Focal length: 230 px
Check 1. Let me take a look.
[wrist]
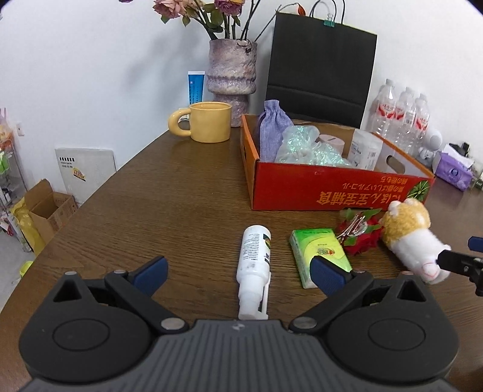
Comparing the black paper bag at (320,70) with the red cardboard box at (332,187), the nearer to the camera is the red cardboard box.
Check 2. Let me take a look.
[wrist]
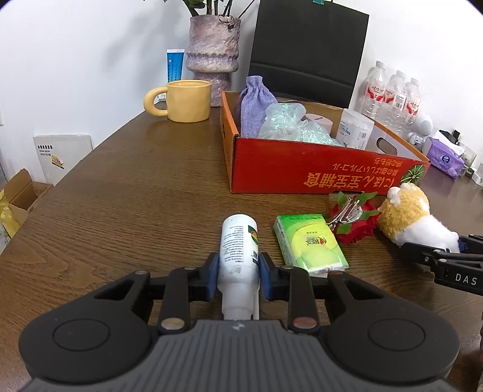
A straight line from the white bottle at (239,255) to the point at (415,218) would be 0.185 meters long.
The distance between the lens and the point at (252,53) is 0.430 meters.
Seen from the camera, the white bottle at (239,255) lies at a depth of 0.142 meters.
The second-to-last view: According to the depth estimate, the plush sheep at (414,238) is 0.198 meters from the camera.
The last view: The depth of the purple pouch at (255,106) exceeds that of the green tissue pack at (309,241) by 0.176 meters.
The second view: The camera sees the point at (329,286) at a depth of 0.089 meters.
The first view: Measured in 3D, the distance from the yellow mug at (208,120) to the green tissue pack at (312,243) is 0.342 meters.
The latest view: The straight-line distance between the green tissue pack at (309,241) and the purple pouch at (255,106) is 0.268 meters.
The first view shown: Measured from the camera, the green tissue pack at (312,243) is 0.220 meters away.
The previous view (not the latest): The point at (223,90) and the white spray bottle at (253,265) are 0.471 meters apart.
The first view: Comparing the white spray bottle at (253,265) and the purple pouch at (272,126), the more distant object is the purple pouch.
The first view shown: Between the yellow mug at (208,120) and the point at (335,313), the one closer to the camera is the point at (335,313).
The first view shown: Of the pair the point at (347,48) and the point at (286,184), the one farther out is the point at (347,48).
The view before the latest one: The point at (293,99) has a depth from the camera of 0.502 meters.
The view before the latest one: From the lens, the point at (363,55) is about 0.392 meters away.
